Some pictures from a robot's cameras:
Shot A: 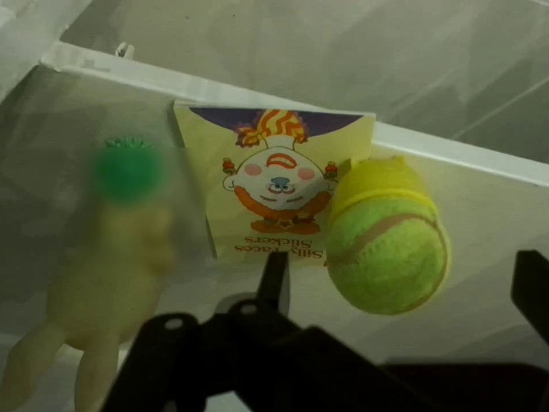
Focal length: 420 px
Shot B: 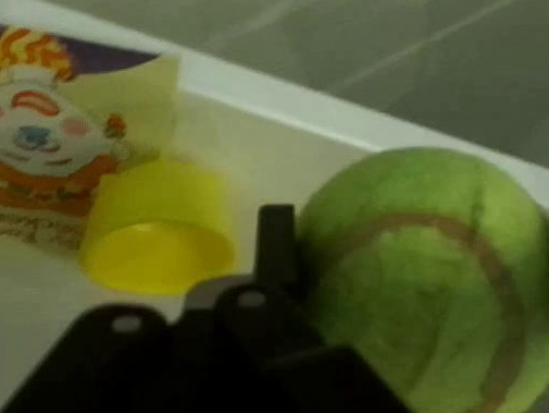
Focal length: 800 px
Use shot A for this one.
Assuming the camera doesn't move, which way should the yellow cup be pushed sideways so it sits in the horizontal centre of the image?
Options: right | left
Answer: left
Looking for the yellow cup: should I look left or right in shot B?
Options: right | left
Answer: left
